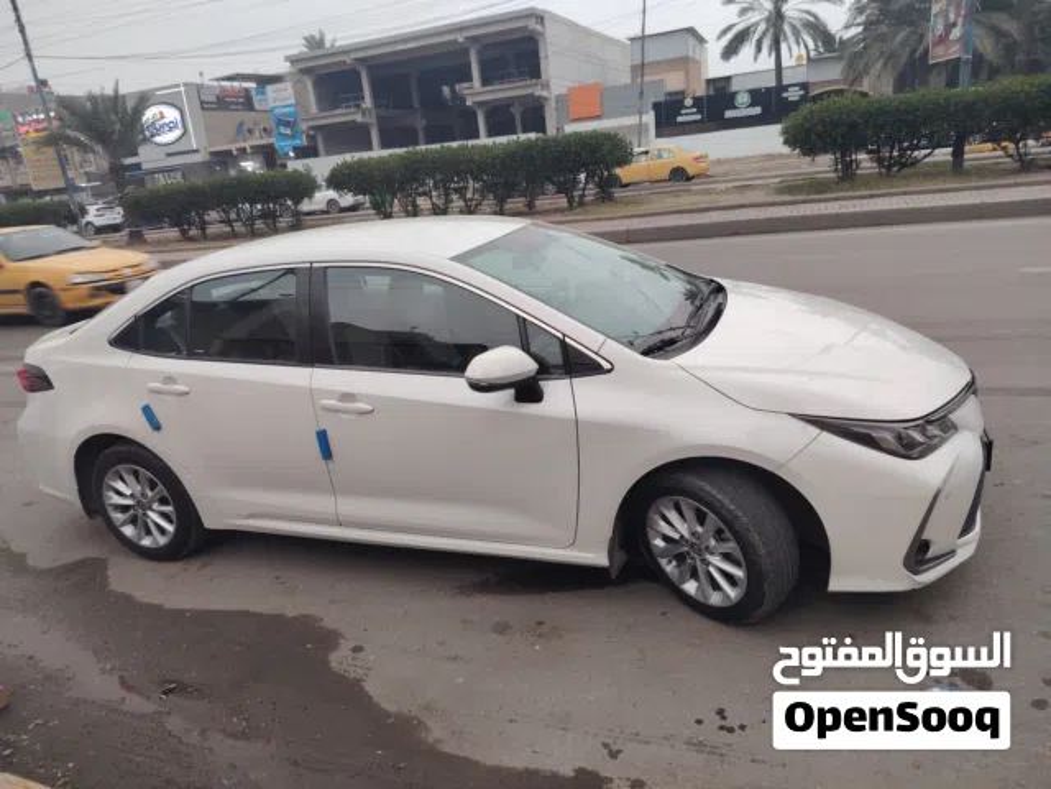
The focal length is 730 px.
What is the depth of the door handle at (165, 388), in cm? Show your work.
Edges: (146, 387), (190, 390)
True size ≈ 19.3 cm
Apparent size = √((190 − 146)² + (390 − 387)²) = 44 px
Distance from the camera = focal length × true size / apparent size = 730 × 19.3 / 44 = 320.2 cm
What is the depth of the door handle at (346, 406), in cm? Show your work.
Edges: (319, 405), (374, 410)
True size ≈ 21.8 cm
Apparent size = √((374 − 319)² + (410 − 405)²) = 55 px
Distance from the camera = focal length × true size / apparent size = 730 × 21.8 / 55 = 289.3 cm
